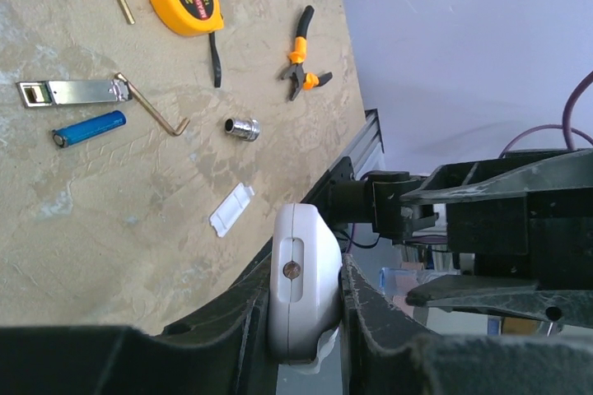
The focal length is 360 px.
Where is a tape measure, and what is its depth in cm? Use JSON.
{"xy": [191, 16], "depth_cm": 27.1}
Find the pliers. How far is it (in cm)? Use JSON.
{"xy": [305, 80], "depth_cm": 45.4}
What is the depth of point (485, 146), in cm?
69.5
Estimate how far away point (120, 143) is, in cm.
23.8
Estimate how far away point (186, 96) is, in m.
0.290
